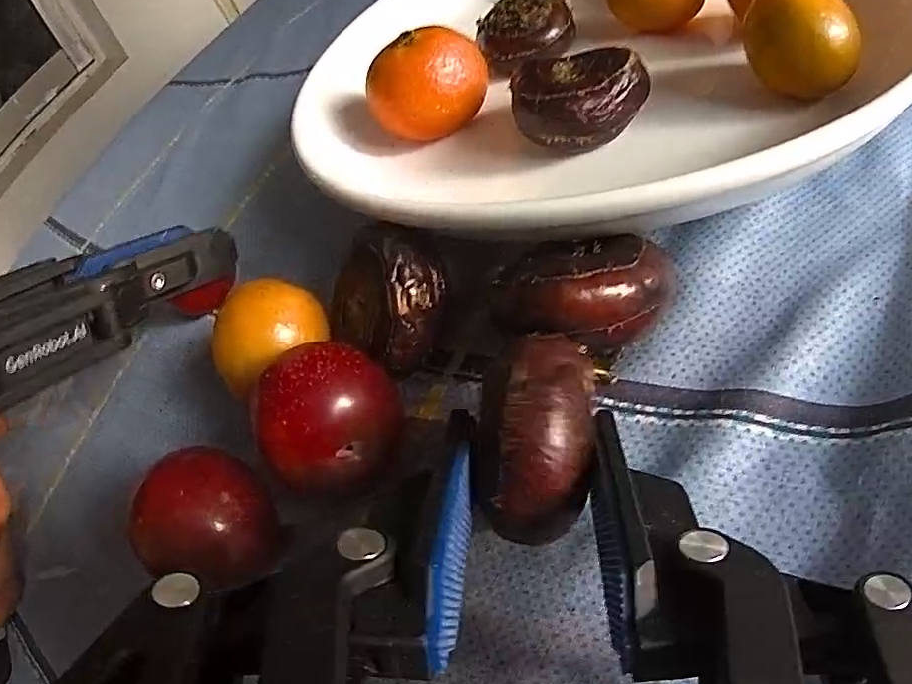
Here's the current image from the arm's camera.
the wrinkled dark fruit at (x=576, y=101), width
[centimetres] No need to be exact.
4 cm
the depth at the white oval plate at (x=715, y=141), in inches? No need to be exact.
7 in
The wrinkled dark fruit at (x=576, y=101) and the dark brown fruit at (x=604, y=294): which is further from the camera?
the wrinkled dark fruit
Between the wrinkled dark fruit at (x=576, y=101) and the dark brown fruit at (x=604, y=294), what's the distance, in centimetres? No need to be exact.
7 cm
